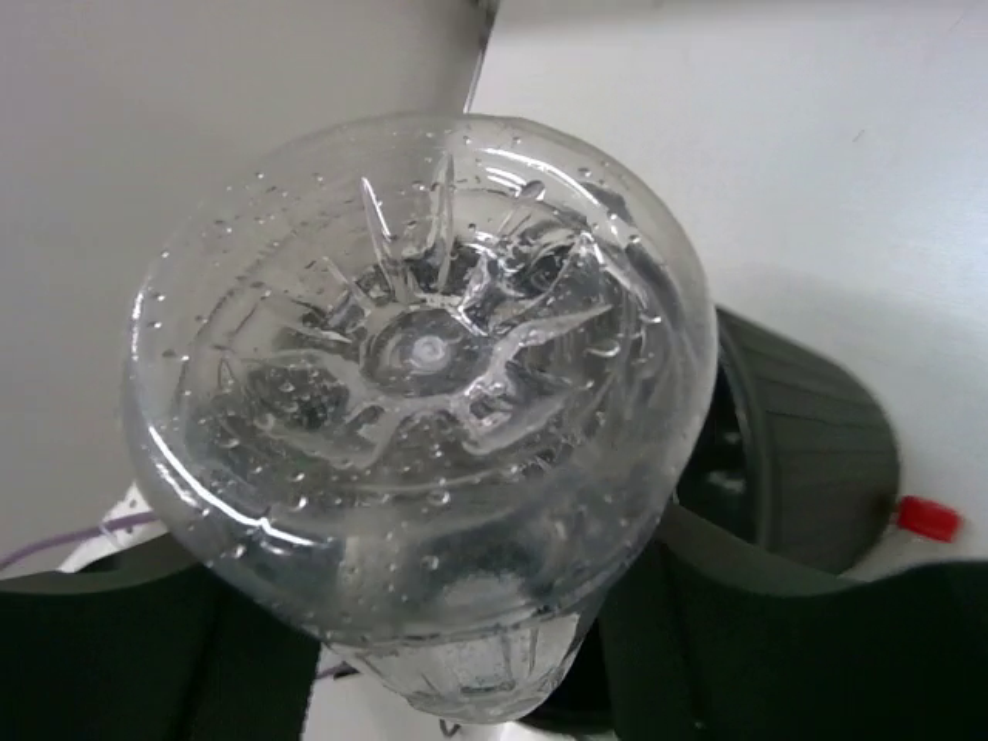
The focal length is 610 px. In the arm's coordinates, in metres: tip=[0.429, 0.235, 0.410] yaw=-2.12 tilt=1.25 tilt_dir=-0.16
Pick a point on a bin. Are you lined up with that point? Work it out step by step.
Bin: at (803, 448)
Going straight down, the gripper lands at: (814, 469)
Gap right in the picture ~ 0.003 m
Gap up in the picture ~ 0.008 m
Picture right, in the arm's axes = (cos(yaw), sin(yaw)) = (cos(-2.12), sin(-2.12)) = (-0.522, -0.853)
Picture up, in the arm's axes = (-sin(yaw), cos(yaw)) = (0.853, -0.522)
Move = gap right * picture right + gap up * picture up = 0.003 * (-0.522, -0.853) + 0.008 * (0.853, -0.522) = (0.005, -0.007) m
Goal = tip + move = (0.429, 0.235) + (0.005, -0.007) = (0.434, 0.228) m
Distance to move = sqrt(0.005**2 + (-0.007)**2) = 0.009 m
Lined up (within 0.02 m)? 0.009 < 0.02, so yes
